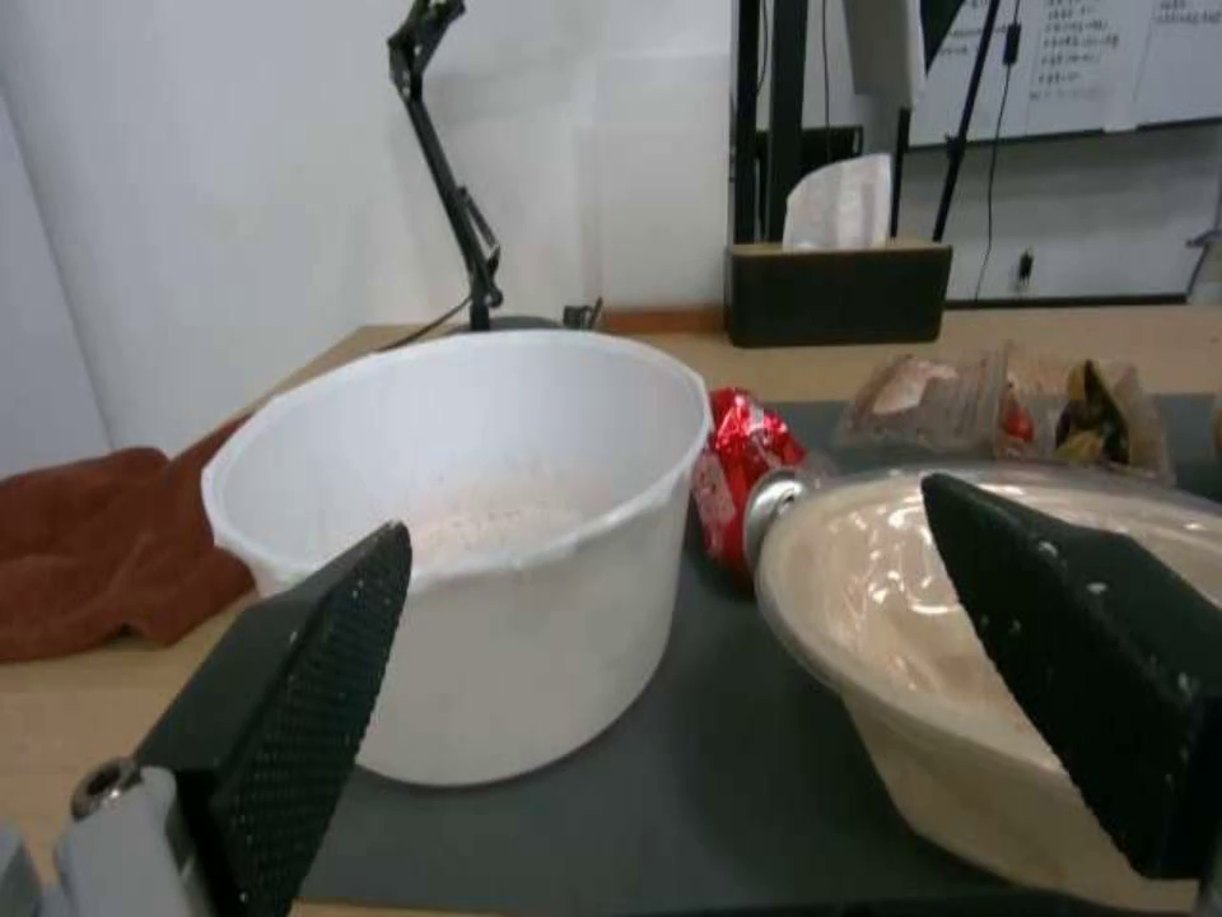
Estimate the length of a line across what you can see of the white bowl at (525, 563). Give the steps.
Actual size ~ 21.9 cm
Endpoints: (389, 352), (622, 713)
Apparent size = sqrt((622 - 389)**2 + (713 - 352)**2) = 430 px
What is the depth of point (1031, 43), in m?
2.21
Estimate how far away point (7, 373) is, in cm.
73.8
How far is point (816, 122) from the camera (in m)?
2.49
